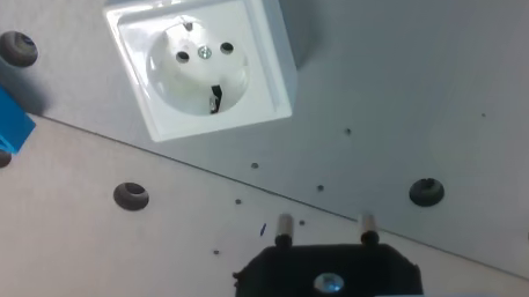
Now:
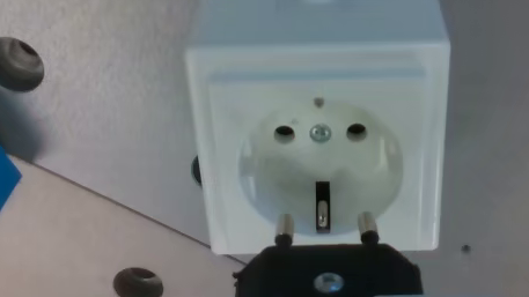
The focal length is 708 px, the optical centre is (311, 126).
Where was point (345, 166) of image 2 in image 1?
[225, 73]
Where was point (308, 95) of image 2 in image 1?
[178, 23]
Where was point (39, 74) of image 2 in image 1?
[35, 54]
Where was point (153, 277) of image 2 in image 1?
[142, 193]
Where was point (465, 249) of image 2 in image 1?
[347, 132]
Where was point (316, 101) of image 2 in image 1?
[186, 26]
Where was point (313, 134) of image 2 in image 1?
[200, 54]
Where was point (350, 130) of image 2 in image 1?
[222, 47]
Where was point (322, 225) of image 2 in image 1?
[213, 109]
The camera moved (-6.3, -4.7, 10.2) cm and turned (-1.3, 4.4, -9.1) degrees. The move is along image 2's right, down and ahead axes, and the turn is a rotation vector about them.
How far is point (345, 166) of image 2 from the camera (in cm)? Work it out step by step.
In image 1: (225, 73)
Lens distortion: small
With the camera's turn undone = (225, 73) rotated by (1.3, -4.4, 9.1) degrees = (180, 39)
Disparity in x = 180 − 345 = -165 px
Pixels from centre = 180 − 311 = -131 px
Depth = (focal length × move right − pixels from centre × move ahead) ÷ disparity = (708 × (-6.3) − (-131) × 10.2) ÷ (-165) = (-4460.4 − (-1336.2)) ÷ (-165) = -3124.2 ÷ (-165) = 18.9 cm
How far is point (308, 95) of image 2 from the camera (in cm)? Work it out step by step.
In image 1: (178, 23)
Lens distortion: small
With the camera's turn undone = (178, 23) rotated by (1.3, -4.4, 9.1) degrees = (140, -20)
Disparity in x = 140 − 308 = -168 px
Pixels from centre = 140 − 311 = -171 px
Depth = (focal length × move right − pixels from centre × move ahead) ÷ disparity = (708 × (-6.3) − (-171) × 10.2) ÷ (-168) = (-4460.4 − (-1744.2)) ÷ (-168) = -2716.2 ÷ (-168) = 16.2 cm
